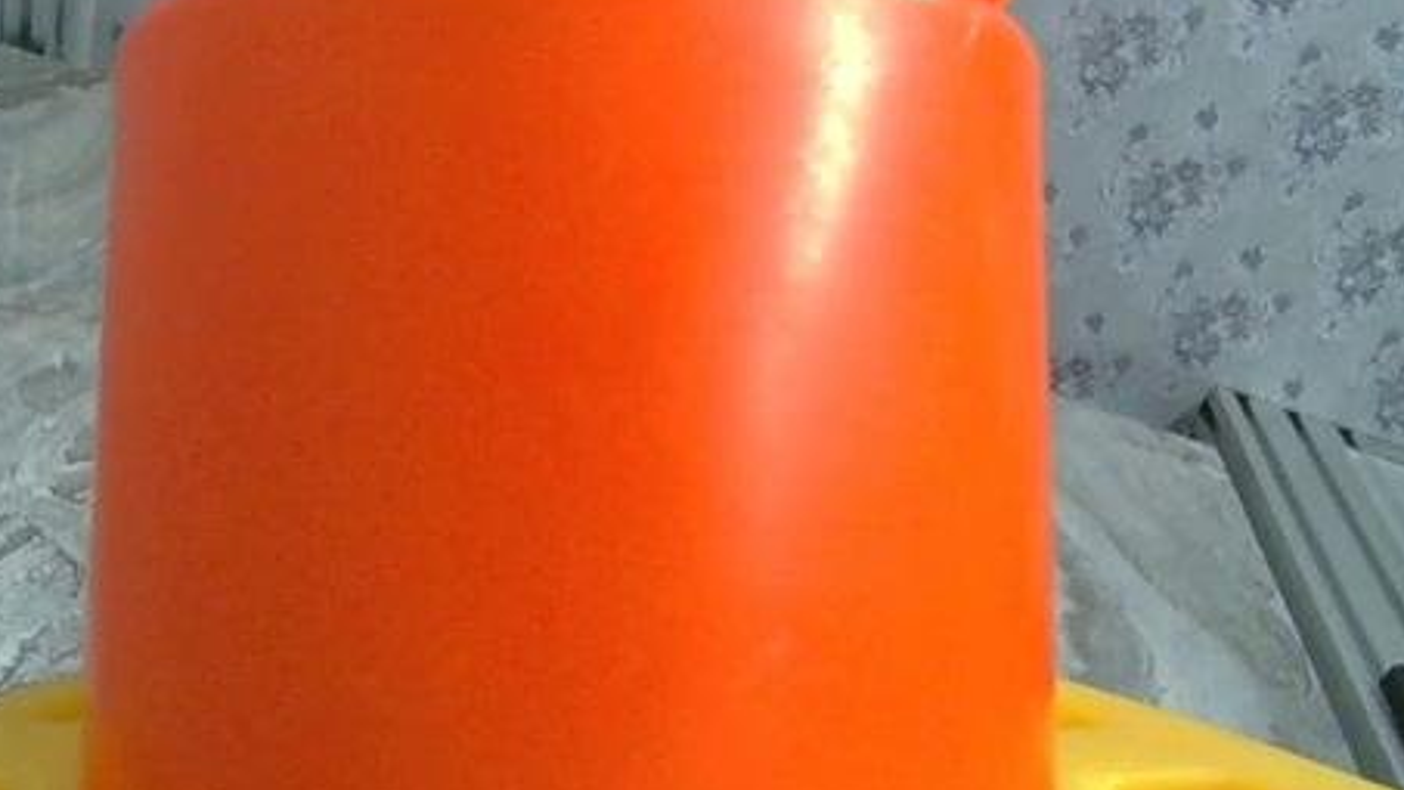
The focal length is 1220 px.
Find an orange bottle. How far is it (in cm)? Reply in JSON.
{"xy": [574, 633], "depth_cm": 4.7}
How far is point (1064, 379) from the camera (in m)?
0.712
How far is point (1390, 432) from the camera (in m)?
0.684
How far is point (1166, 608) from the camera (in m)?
0.510
